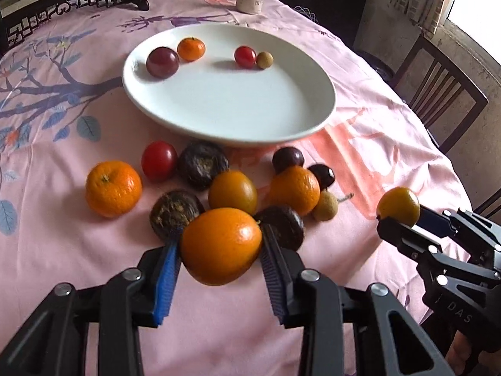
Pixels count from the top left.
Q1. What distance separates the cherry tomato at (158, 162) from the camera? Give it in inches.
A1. 7.2

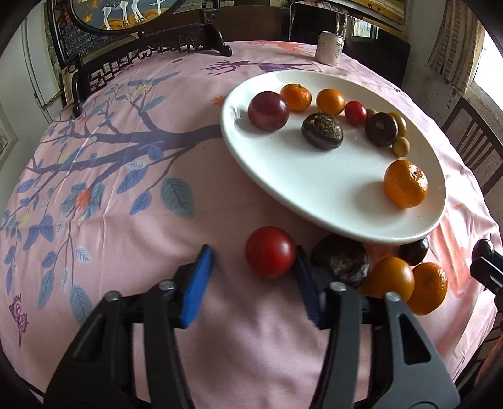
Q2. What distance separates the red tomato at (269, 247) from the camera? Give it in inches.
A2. 4.0

